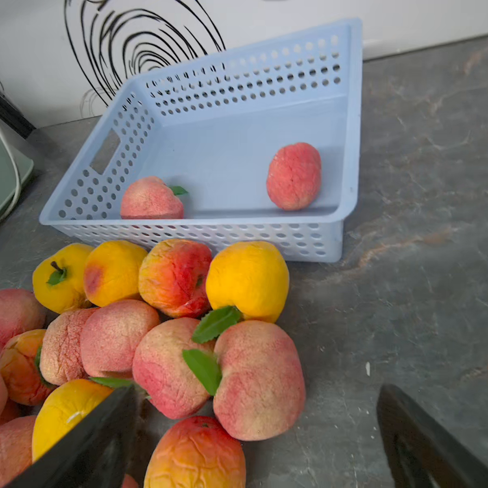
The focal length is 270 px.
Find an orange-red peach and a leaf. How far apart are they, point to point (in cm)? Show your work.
Orange-red peach: pixel (261, 392), depth ≈ 16.9 cm
Leaf: pixel (201, 363), depth ≈ 17.3 cm
Gap across the image ≈ 4.1 cm
Depth gap = 17.3 - 16.9 = 0.4 cm
Distance = √(gap across the image² + depth gap²) = √(4.1² + 0.4²) = 4.1 cm
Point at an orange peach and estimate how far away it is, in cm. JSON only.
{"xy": [117, 326], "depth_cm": 22.1}
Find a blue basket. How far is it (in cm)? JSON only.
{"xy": [201, 119], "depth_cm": 44.4}
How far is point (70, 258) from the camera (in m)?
0.298
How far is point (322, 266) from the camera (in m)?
0.264
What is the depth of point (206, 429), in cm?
18.3
